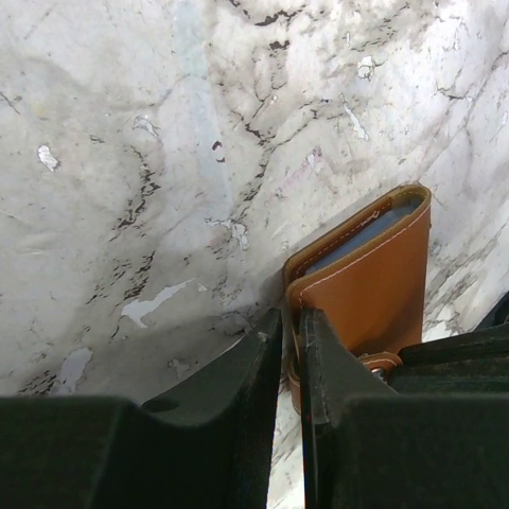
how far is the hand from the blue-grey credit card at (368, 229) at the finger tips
4.5 centimeters
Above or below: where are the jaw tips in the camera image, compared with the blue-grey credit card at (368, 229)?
below
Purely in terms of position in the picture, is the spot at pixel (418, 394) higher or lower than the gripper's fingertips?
lower
